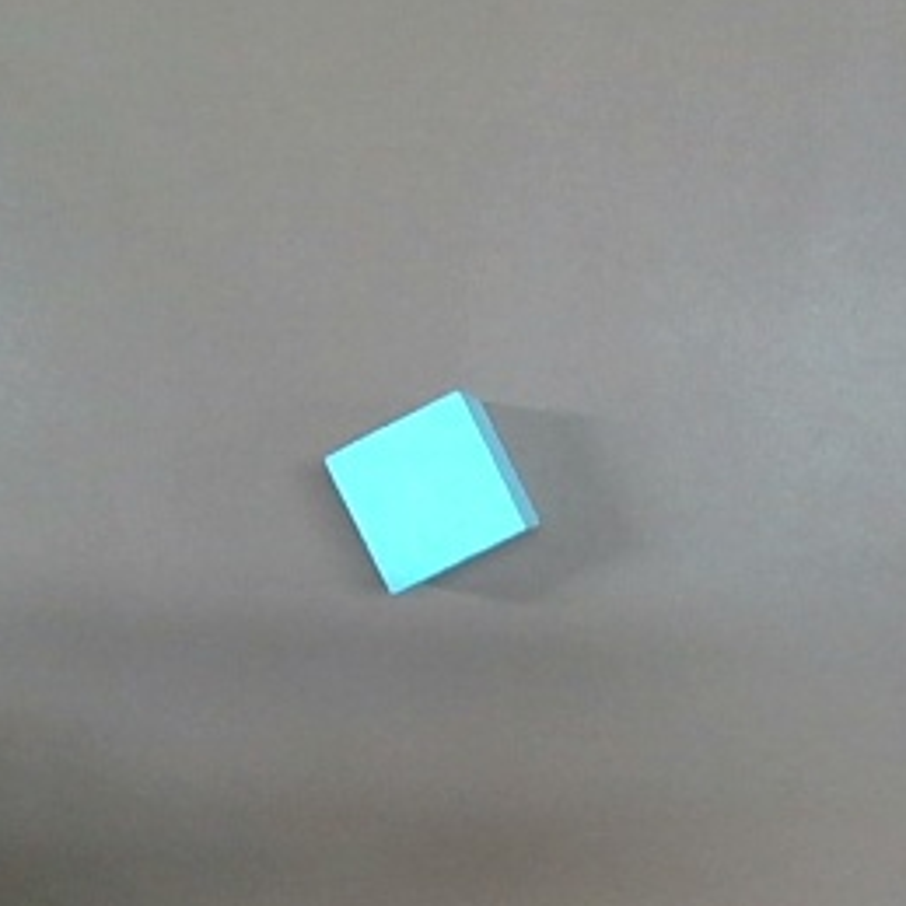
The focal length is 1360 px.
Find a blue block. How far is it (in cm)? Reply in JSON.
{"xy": [435, 494], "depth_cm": 51.7}
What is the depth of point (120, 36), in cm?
56.3
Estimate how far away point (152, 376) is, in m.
0.579
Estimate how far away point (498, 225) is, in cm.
56.6
